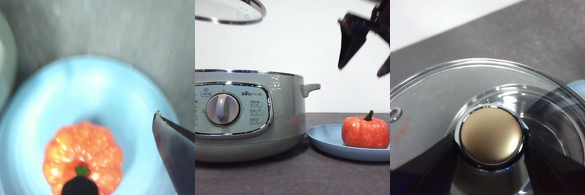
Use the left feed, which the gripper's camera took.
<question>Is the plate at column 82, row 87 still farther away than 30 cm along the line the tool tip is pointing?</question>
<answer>No</answer>
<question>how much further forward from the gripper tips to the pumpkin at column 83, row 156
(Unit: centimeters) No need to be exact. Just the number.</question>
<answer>4</answer>
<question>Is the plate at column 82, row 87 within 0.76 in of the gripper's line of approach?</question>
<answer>No</answer>
